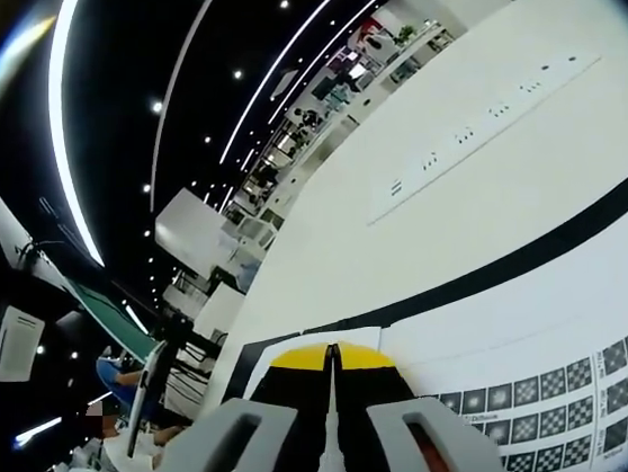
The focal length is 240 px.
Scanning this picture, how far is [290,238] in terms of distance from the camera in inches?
20.20

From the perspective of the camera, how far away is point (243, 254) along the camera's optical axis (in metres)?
3.93

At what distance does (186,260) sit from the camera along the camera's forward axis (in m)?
4.08

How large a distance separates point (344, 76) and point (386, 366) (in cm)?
499.0

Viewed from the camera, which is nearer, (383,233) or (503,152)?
(503,152)

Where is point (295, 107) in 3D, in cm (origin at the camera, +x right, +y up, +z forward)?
(-47.9, 308.4, 512.6)

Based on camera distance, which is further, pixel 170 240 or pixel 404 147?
pixel 170 240

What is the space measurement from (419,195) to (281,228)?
57.4cm

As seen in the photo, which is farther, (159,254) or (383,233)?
(159,254)

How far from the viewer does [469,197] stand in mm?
123

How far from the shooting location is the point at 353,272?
0.639ft

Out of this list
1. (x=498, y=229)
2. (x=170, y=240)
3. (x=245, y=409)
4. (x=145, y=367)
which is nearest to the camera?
(x=245, y=409)

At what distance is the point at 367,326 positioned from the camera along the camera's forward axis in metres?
0.13

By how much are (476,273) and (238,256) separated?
13.527 feet

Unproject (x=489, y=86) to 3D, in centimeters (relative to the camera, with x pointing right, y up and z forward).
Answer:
(18.2, 16.2, 16.3)

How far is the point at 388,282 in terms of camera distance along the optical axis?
14.7 cm

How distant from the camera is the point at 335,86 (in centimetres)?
459.2

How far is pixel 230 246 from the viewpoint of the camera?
13.206 ft

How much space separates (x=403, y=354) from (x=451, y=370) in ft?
0.09

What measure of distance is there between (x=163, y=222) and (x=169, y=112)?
2144mm

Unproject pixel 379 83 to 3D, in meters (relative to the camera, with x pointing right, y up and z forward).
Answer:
(0.538, 1.297, 1.667)

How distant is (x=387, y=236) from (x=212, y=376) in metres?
0.45

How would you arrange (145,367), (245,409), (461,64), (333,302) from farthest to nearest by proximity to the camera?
1. (145,367)
2. (461,64)
3. (333,302)
4. (245,409)
